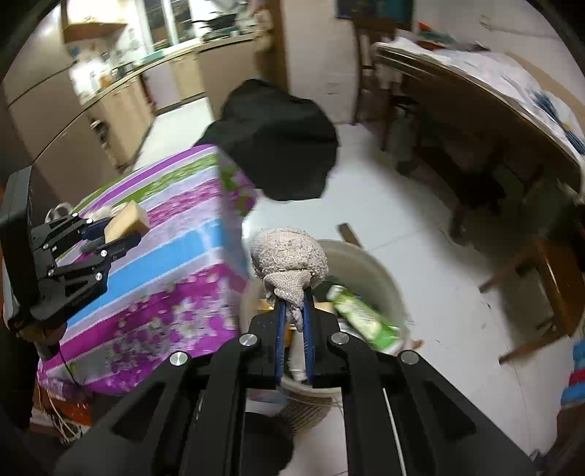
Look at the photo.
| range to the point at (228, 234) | 41 cm |
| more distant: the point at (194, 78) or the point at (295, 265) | The point at (194, 78) |
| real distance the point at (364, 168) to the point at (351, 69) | 78 cm |
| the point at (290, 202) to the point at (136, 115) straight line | 200 cm |
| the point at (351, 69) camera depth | 118 cm |
